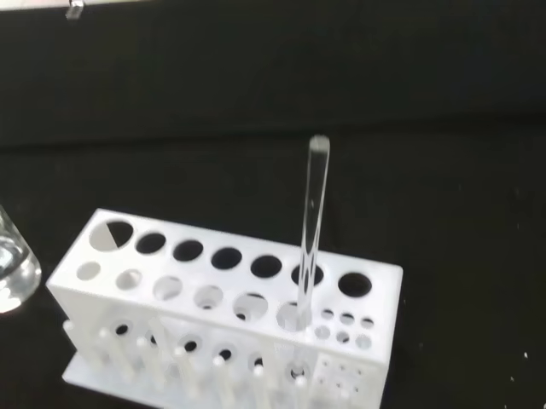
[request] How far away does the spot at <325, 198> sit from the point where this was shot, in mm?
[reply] 509
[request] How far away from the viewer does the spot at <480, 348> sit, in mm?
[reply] 397
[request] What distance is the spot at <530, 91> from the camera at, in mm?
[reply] 605
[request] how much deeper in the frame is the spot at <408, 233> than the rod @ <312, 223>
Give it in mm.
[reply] 248
